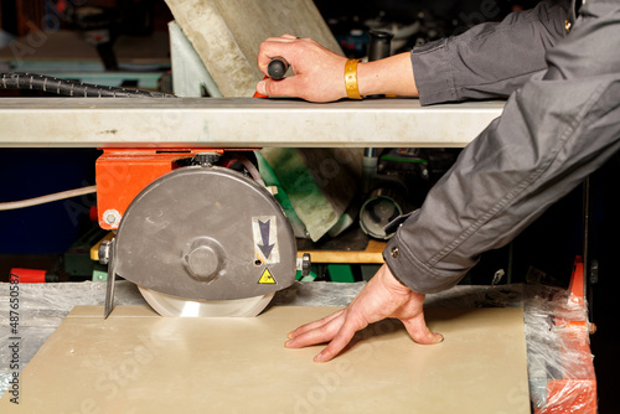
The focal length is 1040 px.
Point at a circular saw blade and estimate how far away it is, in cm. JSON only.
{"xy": [203, 305], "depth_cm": 144.0}
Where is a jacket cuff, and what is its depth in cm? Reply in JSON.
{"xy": [433, 73], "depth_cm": 139.4}
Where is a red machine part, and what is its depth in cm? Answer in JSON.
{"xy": [133, 176], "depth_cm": 136.4}
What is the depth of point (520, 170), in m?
1.15
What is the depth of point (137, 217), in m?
1.36
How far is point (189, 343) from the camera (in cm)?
137.3
